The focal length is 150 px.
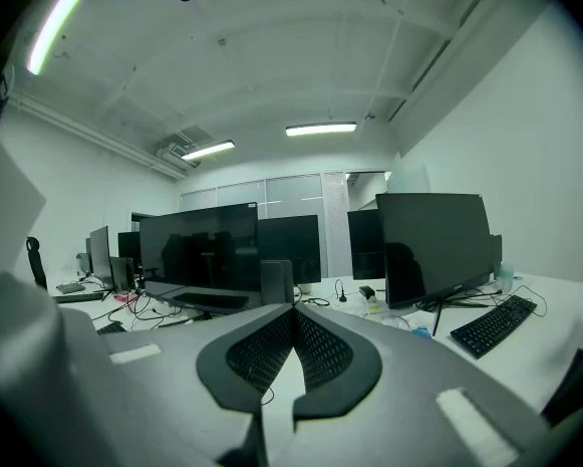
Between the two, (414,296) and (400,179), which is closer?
(414,296)

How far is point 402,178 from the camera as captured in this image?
2.176 meters

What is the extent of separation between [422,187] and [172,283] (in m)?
3.130

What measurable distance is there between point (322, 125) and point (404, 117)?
1.768 m

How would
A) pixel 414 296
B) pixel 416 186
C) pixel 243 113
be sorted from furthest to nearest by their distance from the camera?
pixel 243 113 > pixel 416 186 > pixel 414 296

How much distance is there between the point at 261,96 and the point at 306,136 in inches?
46.62

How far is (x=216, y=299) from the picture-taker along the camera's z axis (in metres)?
0.459

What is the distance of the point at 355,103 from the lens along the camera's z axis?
7.148 ft

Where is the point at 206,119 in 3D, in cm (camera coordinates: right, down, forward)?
(-160.0, -211.4, 221.2)

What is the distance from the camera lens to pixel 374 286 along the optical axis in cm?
78.6

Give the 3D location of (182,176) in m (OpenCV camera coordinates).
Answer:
(-2.664, -1.379, 3.118)

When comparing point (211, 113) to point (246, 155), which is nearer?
point (211, 113)

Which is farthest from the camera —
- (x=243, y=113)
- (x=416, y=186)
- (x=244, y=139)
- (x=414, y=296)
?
(x=244, y=139)

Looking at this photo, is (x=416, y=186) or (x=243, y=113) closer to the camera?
(x=416, y=186)

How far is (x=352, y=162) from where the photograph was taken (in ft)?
8.794

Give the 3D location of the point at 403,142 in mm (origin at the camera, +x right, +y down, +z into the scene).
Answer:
(2191, -1797, 2273)

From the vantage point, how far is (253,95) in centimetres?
198.0

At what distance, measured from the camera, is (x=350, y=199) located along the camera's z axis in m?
2.905

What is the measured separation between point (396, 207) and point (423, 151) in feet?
8.374

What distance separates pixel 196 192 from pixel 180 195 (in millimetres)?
533

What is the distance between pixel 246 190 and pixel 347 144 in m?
2.280

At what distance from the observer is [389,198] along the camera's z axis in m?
0.421

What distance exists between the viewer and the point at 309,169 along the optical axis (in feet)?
9.199
